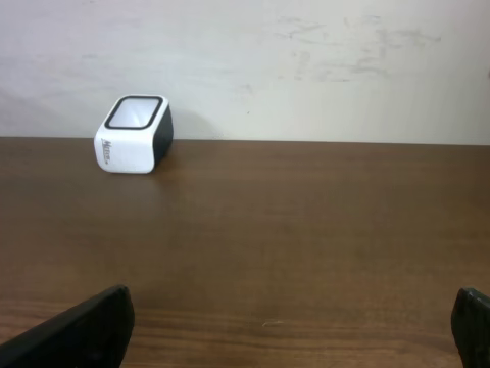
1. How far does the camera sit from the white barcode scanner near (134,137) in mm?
485
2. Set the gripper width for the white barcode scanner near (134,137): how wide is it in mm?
120
